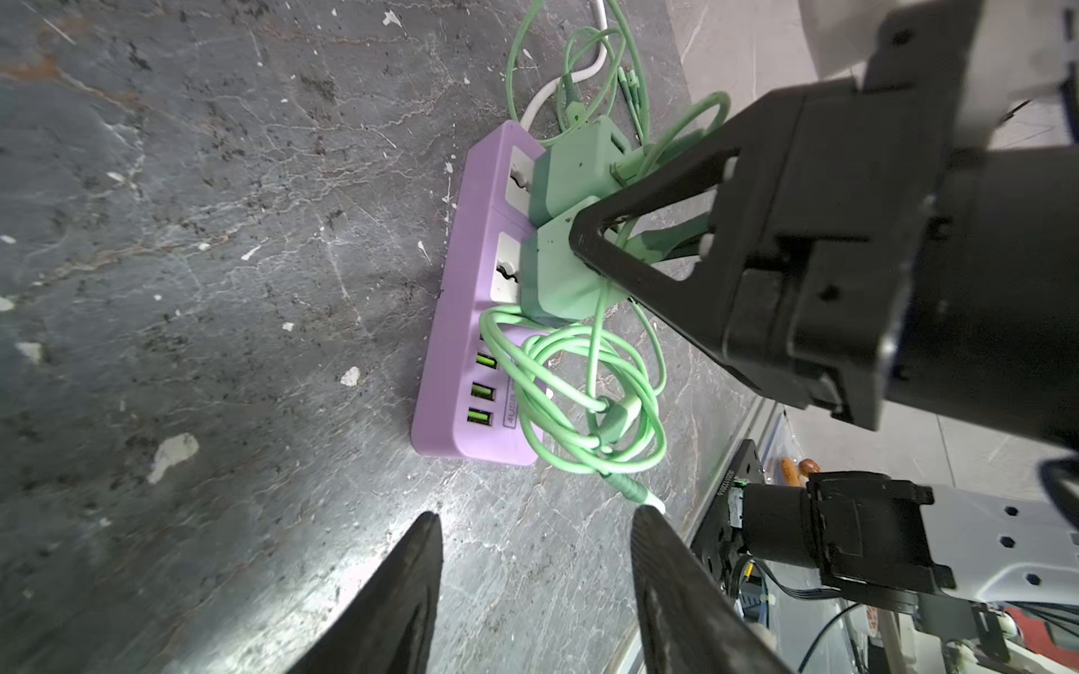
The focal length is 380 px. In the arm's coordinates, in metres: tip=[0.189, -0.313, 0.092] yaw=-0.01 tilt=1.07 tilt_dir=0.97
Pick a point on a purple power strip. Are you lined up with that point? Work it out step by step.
Purple power strip: at (444, 431)
Where the gripper would land, going straight down: (388, 513)
Offset right in the picture: about 0.007 m
Offset up in the picture: about 0.028 m
Picture right, in the arm's axes = (cos(yaw), sin(yaw)) = (cos(-0.01), sin(-0.01)) = (1.000, -0.010)
Picture up, in the arm's axes = (-sin(yaw), cos(yaw)) = (0.010, 1.000)
Move = offset right * picture right + offset up * picture up = 0.007 * (1.000, -0.010) + 0.028 * (0.010, 1.000) = (0.007, 0.028) m
Target = tip + move = (0.189, -0.313) + (0.007, 0.028) = (0.196, -0.285) m
Distance to move = sqrt(0.007^2 + 0.028^2) = 0.029 m
Lined up (within 0.02 m)? 0.029 >= 0.02, so no
